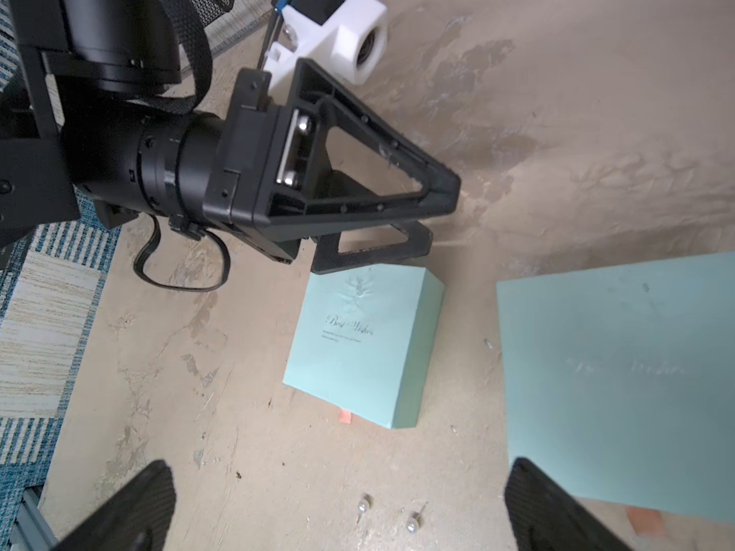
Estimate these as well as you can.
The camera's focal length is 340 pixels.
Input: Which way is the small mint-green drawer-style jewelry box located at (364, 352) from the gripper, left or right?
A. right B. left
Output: A. right
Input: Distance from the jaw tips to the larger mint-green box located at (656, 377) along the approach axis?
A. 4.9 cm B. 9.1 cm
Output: A. 4.9 cm
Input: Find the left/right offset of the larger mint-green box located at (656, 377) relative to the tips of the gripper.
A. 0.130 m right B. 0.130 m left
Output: A. 0.130 m right
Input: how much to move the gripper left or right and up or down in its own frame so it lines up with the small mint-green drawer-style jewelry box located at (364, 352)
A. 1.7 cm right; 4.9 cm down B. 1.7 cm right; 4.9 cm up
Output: A. 1.7 cm right; 4.9 cm down
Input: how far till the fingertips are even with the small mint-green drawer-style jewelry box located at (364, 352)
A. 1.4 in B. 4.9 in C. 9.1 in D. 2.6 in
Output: B. 4.9 in
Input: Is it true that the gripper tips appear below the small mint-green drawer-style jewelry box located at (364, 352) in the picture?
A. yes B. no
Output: A. yes
